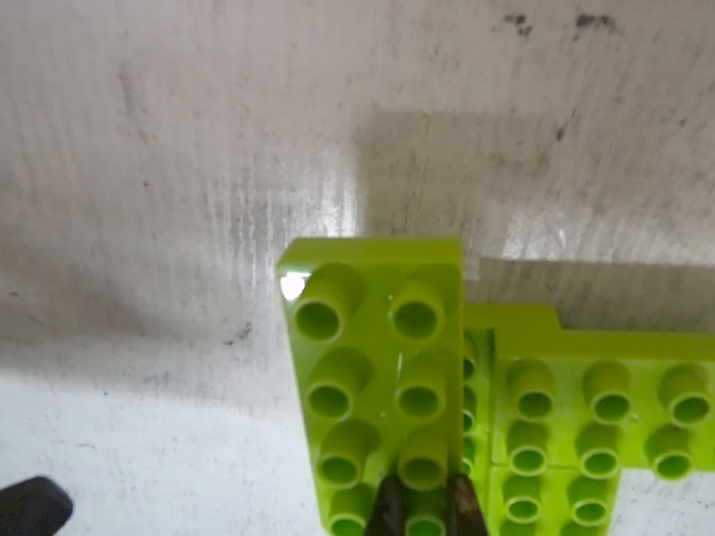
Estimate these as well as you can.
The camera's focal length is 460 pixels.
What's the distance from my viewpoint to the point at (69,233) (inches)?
I'd say 5.0 in.
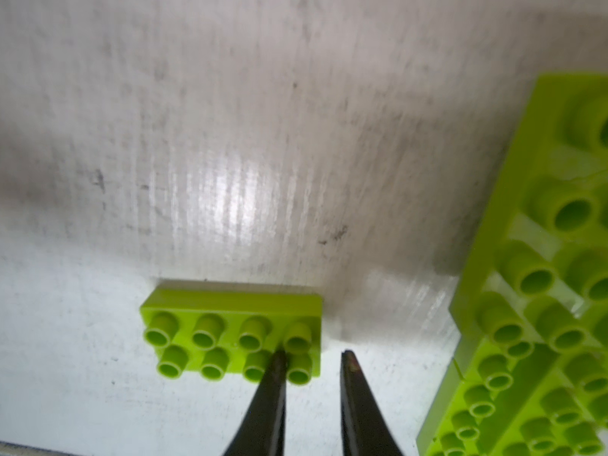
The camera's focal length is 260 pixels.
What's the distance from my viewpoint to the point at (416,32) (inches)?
I'd say 2.4 in.
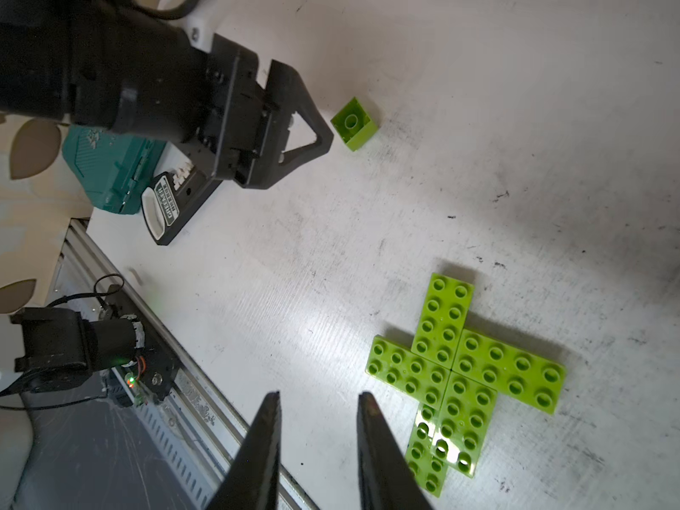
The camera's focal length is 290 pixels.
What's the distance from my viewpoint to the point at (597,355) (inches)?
I'd say 8.2 in.
